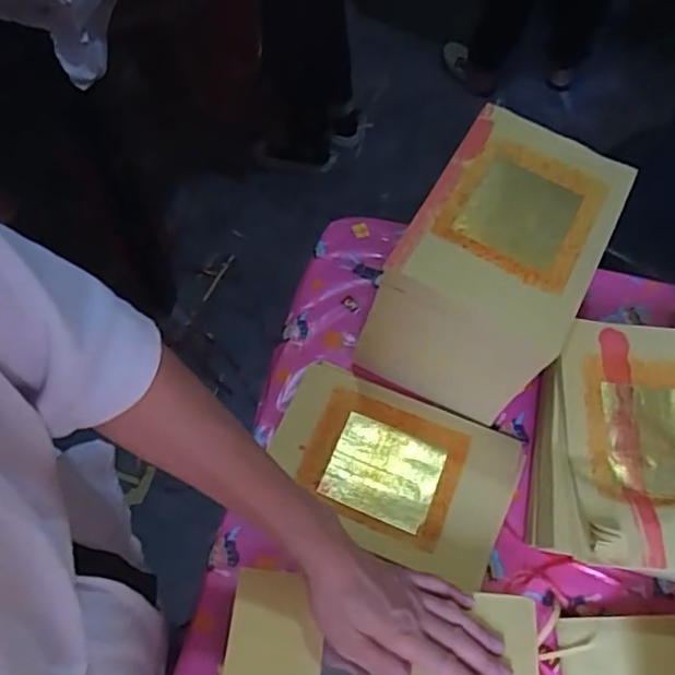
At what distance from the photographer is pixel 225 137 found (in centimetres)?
185.9

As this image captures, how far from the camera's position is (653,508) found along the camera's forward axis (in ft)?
1.757

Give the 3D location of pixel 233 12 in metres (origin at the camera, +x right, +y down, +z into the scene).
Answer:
(-0.261, -0.814, 1.642)

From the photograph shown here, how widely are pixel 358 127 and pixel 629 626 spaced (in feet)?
4.989

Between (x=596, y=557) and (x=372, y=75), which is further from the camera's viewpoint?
(x=372, y=75)

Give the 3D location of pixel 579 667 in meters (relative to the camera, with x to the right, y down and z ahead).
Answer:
(0.206, 0.281, 0.558)

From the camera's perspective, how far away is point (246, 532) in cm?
61.7

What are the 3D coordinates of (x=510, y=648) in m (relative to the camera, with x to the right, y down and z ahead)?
(0.130, 0.233, 0.492)

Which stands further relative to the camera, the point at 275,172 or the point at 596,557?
the point at 275,172

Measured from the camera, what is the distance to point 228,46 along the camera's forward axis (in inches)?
66.22

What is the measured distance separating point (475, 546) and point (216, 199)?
132.4 centimetres

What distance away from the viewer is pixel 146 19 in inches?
68.35

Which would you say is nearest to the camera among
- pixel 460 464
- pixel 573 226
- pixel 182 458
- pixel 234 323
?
pixel 182 458

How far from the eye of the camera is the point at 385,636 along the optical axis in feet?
1.505

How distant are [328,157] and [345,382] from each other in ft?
4.210

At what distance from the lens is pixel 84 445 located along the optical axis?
569 mm

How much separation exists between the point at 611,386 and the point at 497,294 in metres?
0.151

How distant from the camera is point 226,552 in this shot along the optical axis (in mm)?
606

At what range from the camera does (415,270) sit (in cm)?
55.0

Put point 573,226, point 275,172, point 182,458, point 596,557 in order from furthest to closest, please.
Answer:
point 275,172
point 573,226
point 596,557
point 182,458

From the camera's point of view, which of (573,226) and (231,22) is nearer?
(573,226)

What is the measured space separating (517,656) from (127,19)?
1.818 metres

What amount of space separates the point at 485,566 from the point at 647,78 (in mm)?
1539
